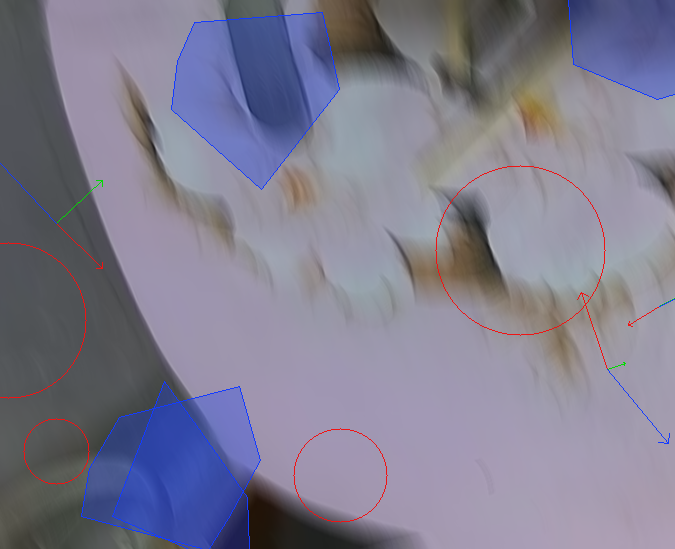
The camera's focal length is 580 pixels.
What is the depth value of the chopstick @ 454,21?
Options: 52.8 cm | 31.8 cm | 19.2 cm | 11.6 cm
11.6 cm
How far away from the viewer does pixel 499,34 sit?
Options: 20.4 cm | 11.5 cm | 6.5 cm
11.5 cm
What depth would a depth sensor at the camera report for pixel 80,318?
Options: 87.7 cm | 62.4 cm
62.4 cm
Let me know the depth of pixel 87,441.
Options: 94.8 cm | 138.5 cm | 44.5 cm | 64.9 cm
64.9 cm
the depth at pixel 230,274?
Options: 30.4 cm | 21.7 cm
21.7 cm
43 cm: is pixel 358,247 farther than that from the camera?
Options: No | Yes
No
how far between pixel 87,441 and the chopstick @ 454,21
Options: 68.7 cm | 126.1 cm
68.7 cm
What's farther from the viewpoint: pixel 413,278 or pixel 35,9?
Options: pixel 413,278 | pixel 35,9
pixel 35,9
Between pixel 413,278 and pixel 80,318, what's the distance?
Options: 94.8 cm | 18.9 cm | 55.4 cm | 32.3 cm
55.4 cm
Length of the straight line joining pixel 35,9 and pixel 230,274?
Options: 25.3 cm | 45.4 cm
45.4 cm
